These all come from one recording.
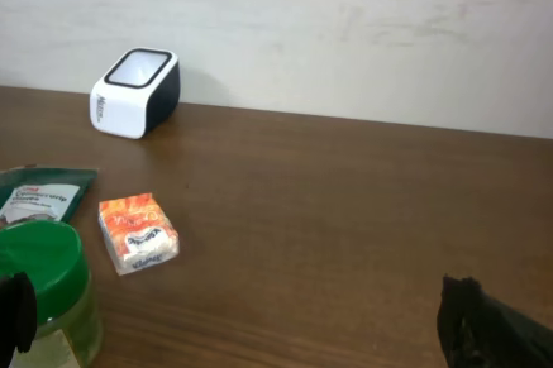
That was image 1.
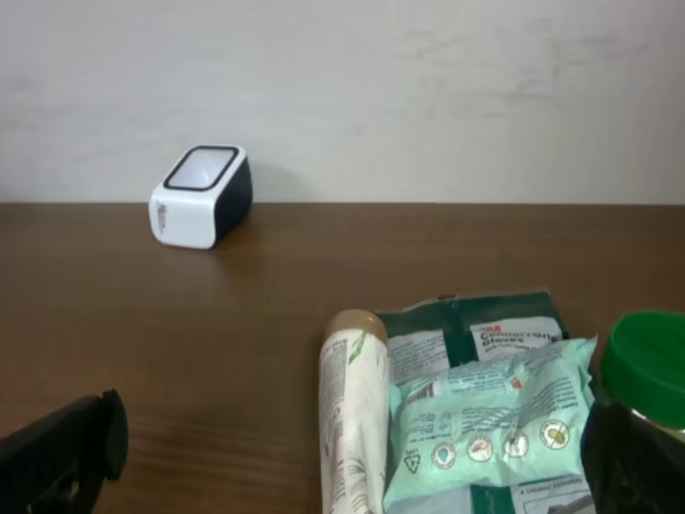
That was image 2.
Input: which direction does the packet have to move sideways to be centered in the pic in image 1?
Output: Right.
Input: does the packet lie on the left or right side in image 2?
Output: Right.
